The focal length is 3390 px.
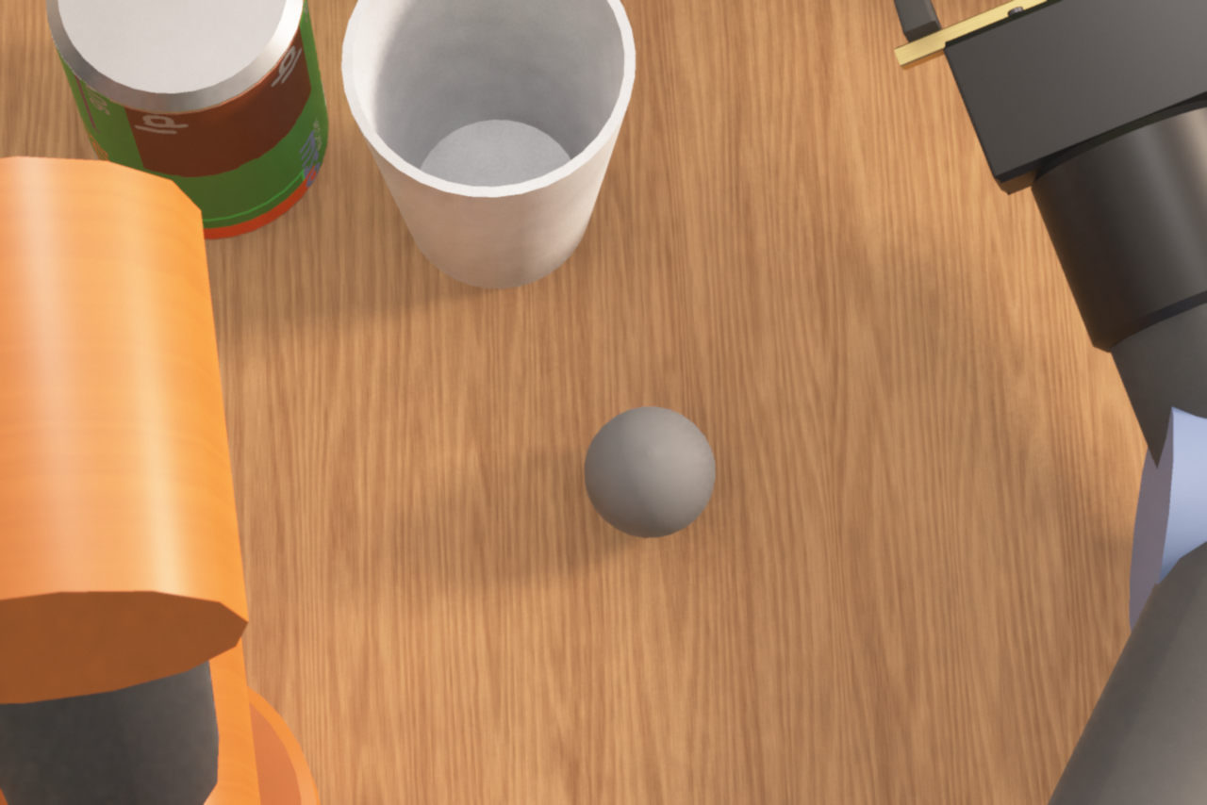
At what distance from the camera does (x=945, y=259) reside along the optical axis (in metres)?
1.063

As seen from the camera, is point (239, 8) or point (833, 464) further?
point (833, 464)

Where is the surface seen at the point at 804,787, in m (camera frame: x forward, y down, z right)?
(1.011, 0.115, 0.060)

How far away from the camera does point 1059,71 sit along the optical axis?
99.3cm

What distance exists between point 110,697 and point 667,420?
0.323 meters

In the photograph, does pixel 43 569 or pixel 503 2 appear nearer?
pixel 43 569

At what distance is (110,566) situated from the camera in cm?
59.4

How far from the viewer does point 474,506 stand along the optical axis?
1.037 meters

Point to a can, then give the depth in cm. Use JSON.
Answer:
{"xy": [201, 98], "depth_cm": 96.2}

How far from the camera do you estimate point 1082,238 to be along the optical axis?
98.3 cm

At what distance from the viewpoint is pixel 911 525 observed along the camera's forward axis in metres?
1.036

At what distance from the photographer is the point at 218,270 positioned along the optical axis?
1.061m

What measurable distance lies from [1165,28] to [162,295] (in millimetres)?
449

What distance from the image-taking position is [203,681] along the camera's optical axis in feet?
2.581

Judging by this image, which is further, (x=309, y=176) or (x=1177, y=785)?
(x=309, y=176)

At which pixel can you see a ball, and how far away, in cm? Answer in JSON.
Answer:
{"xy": [649, 472], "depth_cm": 100.0}

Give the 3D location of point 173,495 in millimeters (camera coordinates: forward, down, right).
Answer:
(608, 17, -77)

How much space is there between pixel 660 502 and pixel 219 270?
165mm
